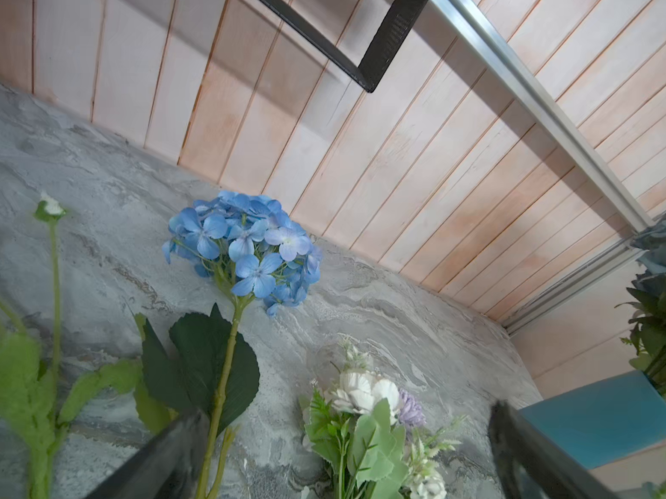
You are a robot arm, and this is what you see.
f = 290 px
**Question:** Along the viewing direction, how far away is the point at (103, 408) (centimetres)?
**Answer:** 23.0 cm.

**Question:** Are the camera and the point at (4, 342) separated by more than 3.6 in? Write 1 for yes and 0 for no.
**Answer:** 1

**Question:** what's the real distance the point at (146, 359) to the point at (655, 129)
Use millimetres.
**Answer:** 828 mm.

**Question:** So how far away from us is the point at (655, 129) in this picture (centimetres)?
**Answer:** 50.4 cm.

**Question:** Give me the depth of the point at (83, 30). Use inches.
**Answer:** 15.1 in.

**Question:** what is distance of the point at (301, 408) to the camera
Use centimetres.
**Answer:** 30.4 cm.

